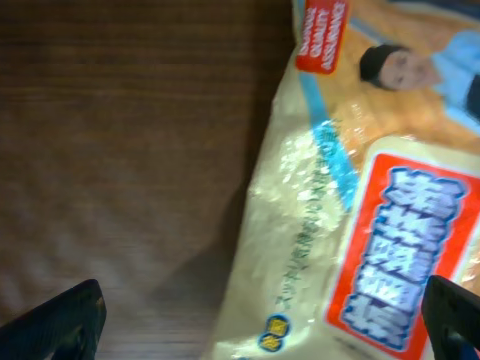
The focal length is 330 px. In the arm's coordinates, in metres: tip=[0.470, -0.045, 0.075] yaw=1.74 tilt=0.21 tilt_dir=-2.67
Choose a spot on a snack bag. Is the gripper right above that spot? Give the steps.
Snack bag: at (428, 109)
Spot straight below the gripper: (272, 214)
Error right in the picture ~ 0.058 m
Error up in the picture ~ 0.053 m
Picture right, in the arm's axes = (cos(yaw), sin(yaw)) = (cos(1.74), sin(1.74)) = (-0.168, 0.986)
Picture up, in the arm's axes = (-sin(yaw), cos(yaw)) = (-0.986, -0.168)
Move = error right * picture right + error up * picture up = 0.058 * (-0.168, 0.986) + 0.053 * (-0.986, -0.168) = (-0.062, 0.048) m
Goal = tip + move = (0.470, -0.045) + (-0.062, 0.048) = (0.408, 0.003) m
Length of the move = sqrt((-0.062)**2 + 0.048**2) = 0.078 m
Lined up (within 0.02 m)? 0.078 >= 0.02, so no
